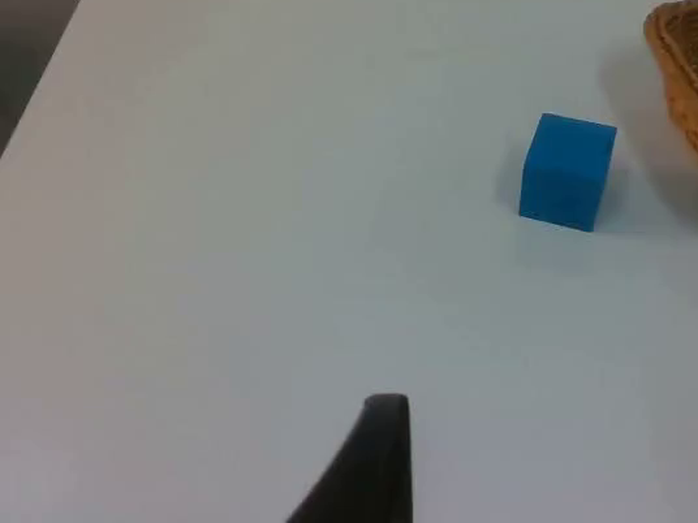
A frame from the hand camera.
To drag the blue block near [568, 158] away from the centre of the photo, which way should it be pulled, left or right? Right.
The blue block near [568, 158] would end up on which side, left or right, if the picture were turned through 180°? Left.
